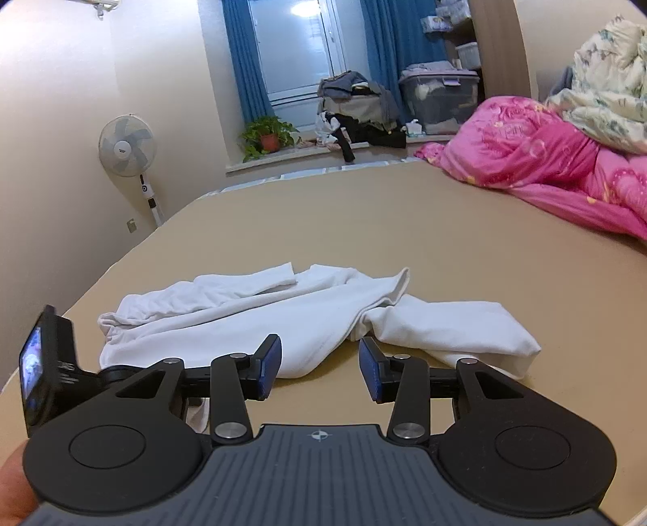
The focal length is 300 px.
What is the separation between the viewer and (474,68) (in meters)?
1.738

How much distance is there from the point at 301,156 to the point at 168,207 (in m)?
1.159

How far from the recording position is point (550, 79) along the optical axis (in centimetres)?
112.4

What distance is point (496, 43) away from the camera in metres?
1.465

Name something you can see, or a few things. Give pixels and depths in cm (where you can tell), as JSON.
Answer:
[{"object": "sleeve", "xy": [457, 328], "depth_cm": 33.8}, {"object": "storage box", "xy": [440, 99], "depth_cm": 183.7}, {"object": "garment", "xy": [307, 316]}]

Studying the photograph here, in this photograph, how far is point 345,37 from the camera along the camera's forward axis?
218.3cm

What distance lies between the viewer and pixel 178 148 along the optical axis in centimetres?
203.1

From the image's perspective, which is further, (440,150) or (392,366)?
(440,150)

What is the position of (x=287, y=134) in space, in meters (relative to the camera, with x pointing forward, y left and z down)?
(2.360, 0.307, -1.153)

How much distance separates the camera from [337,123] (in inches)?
80.51

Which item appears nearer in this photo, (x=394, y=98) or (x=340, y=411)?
(x=340, y=411)

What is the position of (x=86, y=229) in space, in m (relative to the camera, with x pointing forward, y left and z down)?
(1.618, 1.638, -0.295)

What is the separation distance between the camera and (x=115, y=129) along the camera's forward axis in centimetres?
157.5

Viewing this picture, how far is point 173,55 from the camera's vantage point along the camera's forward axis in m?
1.677

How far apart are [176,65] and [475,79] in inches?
88.02

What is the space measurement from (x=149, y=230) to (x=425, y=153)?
2.132 m

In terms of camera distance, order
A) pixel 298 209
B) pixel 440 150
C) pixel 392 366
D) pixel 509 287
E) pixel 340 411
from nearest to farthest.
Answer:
pixel 392 366
pixel 340 411
pixel 509 287
pixel 298 209
pixel 440 150

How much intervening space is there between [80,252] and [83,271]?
131 millimetres
